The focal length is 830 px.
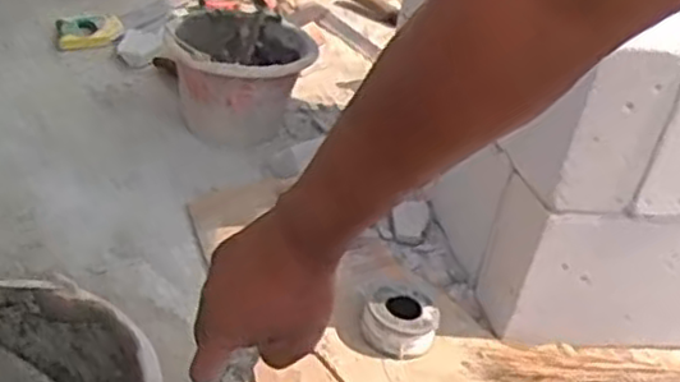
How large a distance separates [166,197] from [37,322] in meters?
0.48

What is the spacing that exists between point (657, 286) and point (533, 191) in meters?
0.22

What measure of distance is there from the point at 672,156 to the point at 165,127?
0.80 metres

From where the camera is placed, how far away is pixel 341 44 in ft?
5.85

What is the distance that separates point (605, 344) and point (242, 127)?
1.999ft

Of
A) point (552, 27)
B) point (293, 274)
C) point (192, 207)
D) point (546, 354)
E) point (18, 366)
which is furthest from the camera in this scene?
point (192, 207)

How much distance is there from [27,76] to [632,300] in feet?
3.48

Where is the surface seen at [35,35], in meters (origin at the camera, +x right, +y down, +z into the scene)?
(-0.620, -0.317, 1.626)

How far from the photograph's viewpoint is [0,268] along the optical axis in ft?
3.33

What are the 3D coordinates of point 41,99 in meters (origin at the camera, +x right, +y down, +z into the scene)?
(-0.519, -0.160, 1.396)

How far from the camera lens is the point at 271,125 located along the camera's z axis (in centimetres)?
133.1

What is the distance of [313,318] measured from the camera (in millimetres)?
562

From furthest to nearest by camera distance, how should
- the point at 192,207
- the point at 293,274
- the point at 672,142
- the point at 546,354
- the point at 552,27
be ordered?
the point at 192,207 > the point at 546,354 > the point at 672,142 > the point at 293,274 > the point at 552,27

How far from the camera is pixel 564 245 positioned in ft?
3.22

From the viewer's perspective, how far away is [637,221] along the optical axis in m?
0.99

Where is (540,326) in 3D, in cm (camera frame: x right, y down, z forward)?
(23.6, 16.1, 103.3)

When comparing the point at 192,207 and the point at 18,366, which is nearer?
the point at 18,366

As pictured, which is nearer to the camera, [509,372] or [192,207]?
[509,372]

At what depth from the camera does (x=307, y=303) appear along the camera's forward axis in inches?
21.90

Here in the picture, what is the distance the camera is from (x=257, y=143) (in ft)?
4.33

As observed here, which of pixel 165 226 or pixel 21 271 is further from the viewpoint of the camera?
pixel 165 226

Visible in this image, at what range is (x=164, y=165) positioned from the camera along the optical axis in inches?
50.70

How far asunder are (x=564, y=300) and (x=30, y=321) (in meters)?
0.61
